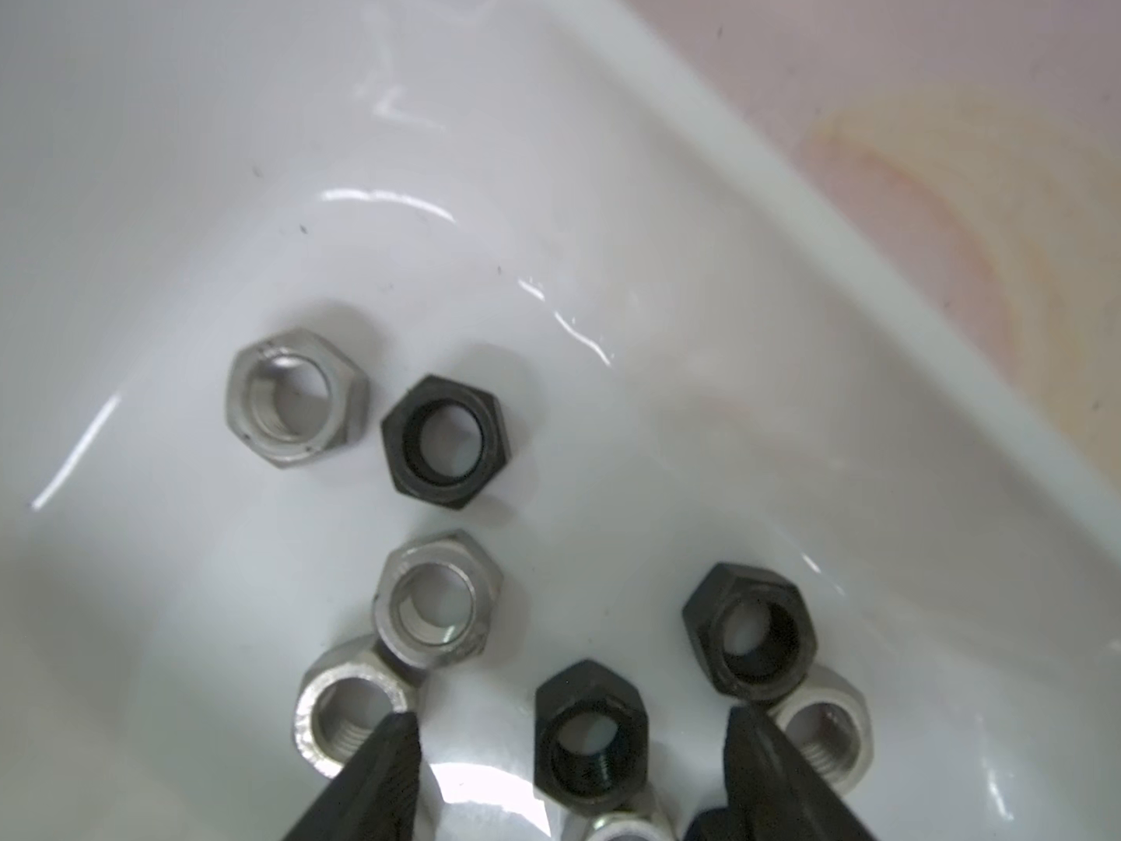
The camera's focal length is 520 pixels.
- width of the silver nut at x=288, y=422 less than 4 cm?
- Yes.
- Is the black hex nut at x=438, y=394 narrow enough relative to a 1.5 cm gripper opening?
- No.
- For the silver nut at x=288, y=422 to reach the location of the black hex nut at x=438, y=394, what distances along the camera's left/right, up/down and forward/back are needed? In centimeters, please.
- 3.2 cm to the right / 0.5 cm up / 0.4 cm back.
